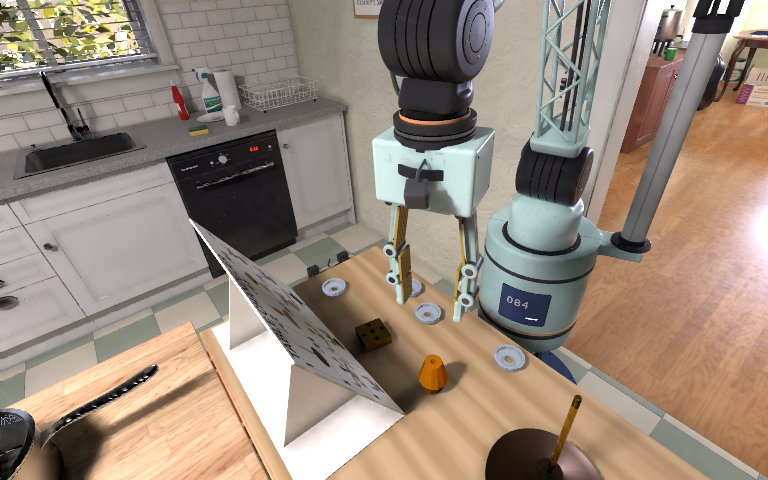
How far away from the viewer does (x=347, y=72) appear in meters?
2.287

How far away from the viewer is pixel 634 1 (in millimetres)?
1046

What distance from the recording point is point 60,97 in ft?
6.551

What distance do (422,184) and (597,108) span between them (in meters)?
1.145

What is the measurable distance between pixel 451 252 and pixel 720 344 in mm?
1352

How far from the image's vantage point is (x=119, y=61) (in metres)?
2.102

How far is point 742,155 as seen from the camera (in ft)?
11.637

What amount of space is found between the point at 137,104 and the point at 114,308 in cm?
119.8

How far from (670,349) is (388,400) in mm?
1825

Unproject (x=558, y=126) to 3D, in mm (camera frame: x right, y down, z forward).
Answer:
(395, -257, 850)

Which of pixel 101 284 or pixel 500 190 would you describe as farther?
pixel 101 284

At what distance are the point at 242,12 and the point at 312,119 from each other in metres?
0.816

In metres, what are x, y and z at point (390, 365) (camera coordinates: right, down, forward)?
(0.012, 0.239, 0.716)

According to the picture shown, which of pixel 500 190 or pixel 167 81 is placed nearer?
pixel 500 190

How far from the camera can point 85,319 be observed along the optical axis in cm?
206.2

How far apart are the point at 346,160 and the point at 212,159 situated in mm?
893

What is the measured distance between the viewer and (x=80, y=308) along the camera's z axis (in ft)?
6.447

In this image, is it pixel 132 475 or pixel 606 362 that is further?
pixel 606 362

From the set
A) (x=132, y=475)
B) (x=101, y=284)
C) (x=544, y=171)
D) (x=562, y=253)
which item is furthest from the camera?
(x=101, y=284)

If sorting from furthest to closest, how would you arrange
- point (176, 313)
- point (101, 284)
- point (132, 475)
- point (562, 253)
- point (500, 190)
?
point (176, 313) → point (101, 284) → point (500, 190) → point (562, 253) → point (132, 475)

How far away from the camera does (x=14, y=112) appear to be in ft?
6.277

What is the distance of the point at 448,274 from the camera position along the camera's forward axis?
2271mm

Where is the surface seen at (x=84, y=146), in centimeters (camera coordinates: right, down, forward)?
(-164.3, -51.3, 206.1)
